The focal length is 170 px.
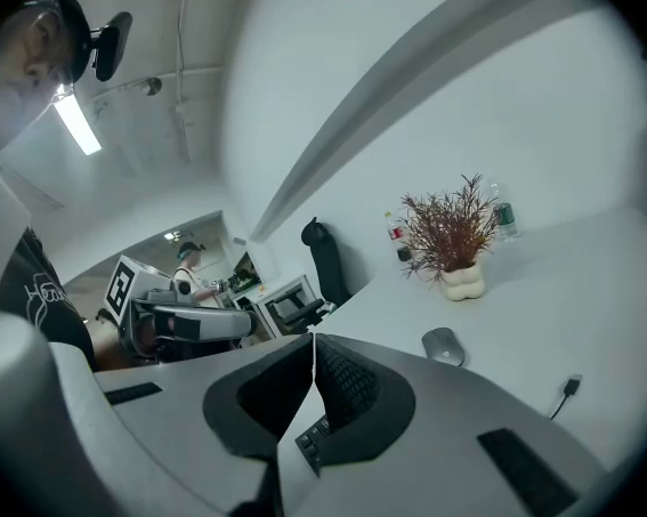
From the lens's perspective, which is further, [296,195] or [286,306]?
[286,306]

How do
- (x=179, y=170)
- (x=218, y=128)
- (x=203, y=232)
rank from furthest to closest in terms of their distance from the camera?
(x=203, y=232) > (x=179, y=170) > (x=218, y=128)

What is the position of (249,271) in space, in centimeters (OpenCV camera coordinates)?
(-146.5, 25.4, 323.3)

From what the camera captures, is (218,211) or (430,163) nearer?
(430,163)

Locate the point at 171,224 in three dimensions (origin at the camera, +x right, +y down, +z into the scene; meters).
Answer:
(-2.153, -0.478, 1.930)

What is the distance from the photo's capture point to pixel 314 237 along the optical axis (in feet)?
3.803

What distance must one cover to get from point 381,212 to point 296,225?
0.902m

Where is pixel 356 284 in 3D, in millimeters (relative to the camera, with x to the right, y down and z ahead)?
(237, 188, 1217)

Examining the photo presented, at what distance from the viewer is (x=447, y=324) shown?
302mm

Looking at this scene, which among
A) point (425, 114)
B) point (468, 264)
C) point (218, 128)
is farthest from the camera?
point (218, 128)

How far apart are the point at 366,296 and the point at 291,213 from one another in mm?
1124

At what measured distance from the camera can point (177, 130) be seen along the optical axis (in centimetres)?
155.2

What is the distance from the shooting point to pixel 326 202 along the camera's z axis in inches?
43.05

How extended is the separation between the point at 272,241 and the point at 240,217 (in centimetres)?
71.6

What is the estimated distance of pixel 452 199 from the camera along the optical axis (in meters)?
0.547

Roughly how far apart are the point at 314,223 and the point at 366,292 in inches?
24.72

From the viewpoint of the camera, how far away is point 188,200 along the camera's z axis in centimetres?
208.3

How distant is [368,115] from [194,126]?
230.1cm

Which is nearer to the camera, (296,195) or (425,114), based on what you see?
(425,114)

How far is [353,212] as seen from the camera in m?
0.965

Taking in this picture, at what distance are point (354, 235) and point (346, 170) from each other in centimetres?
38.2

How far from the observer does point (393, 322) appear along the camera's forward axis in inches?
16.09

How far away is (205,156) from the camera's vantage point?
7.195 feet
